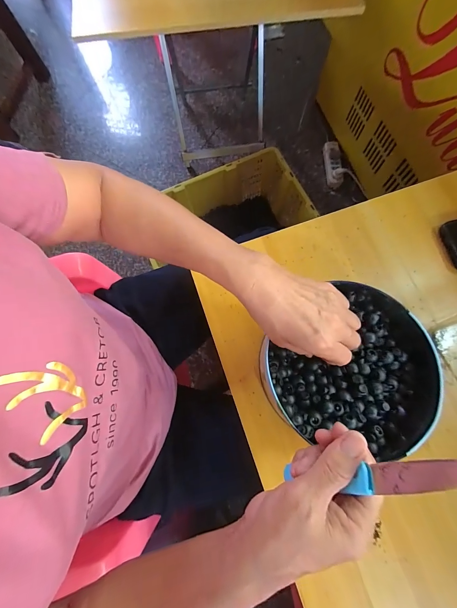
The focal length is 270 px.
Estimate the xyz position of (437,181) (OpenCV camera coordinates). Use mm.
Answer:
(332, -195, 415)

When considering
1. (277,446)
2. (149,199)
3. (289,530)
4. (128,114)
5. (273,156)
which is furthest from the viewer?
(128,114)

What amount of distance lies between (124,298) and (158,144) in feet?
2.914

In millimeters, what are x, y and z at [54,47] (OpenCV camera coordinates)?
(-823, -1220, 1231)

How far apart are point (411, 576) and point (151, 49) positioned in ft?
5.728

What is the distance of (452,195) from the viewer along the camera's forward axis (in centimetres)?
40.9

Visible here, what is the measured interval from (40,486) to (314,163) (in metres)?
1.200

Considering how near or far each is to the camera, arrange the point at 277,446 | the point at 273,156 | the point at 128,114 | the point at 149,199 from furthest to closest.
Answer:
the point at 128,114 > the point at 273,156 > the point at 277,446 > the point at 149,199

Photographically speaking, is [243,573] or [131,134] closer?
[243,573]

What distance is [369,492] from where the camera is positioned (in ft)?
0.636

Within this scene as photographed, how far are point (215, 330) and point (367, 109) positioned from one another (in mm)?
949

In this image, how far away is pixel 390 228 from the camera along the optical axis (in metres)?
0.406

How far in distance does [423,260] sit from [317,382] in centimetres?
25.3

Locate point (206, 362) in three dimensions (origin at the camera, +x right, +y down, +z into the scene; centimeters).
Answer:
(-7.1, 19.3, 89.6)

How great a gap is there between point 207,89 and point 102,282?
1.017 meters

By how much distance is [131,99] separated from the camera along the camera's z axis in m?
1.168

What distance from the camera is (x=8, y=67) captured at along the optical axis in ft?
3.913

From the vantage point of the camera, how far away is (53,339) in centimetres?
20.2

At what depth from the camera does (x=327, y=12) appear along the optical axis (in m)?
0.518

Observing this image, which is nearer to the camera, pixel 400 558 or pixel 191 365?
pixel 400 558

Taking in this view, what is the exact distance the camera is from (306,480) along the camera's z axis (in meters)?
0.202

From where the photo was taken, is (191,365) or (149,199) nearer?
(149,199)

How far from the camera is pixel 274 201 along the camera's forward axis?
0.936 m
